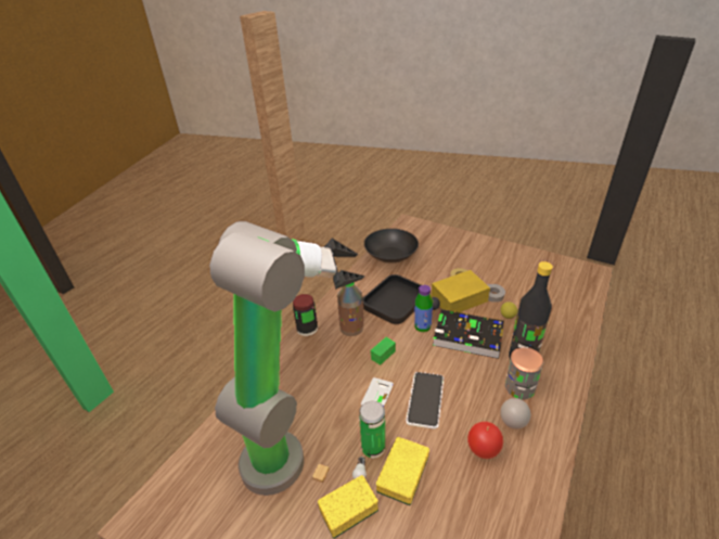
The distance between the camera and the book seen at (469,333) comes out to 1235 mm.
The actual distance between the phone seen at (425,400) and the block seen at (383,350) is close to 171 mm.
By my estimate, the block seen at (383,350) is 1189 mm from the camera.
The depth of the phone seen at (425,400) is 1093 mm.
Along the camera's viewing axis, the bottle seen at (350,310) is 1230 mm out.
